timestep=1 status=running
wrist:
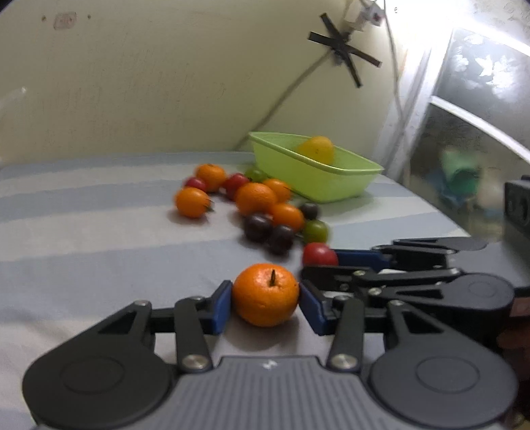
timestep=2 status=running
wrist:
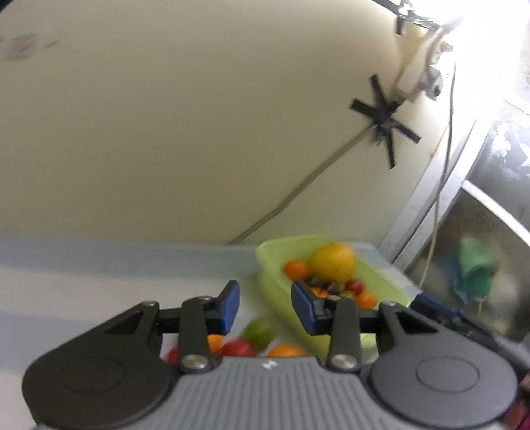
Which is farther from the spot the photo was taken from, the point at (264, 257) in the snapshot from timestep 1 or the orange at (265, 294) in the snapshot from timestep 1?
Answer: the point at (264, 257) in the snapshot from timestep 1
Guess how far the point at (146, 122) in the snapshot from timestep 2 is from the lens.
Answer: 21.6 cm
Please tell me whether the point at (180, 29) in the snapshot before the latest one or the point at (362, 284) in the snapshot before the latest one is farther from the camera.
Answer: the point at (180, 29) in the snapshot before the latest one
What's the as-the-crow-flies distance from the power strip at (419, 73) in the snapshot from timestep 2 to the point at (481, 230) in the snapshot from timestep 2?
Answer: 39.3 cm
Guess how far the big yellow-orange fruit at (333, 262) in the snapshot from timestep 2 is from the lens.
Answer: 31.1 cm
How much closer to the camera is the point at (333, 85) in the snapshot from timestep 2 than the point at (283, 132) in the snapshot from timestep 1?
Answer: 19.7 cm
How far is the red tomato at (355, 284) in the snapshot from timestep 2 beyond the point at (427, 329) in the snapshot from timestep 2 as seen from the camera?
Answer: 25.6 cm
